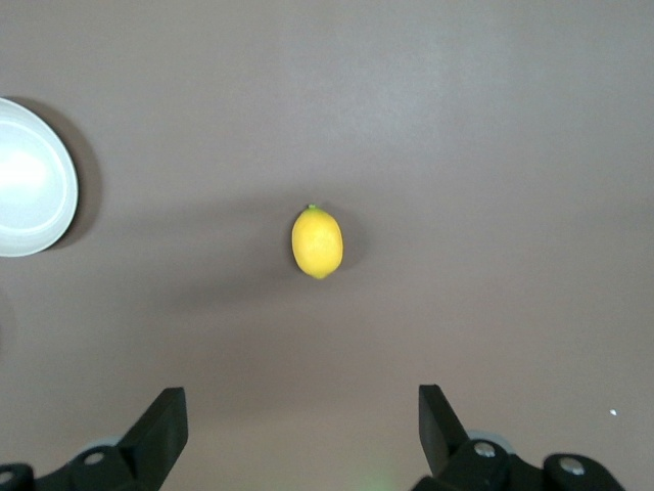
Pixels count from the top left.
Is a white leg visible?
Nope.

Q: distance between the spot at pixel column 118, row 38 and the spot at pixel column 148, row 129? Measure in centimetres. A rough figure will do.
I get 11 cm.

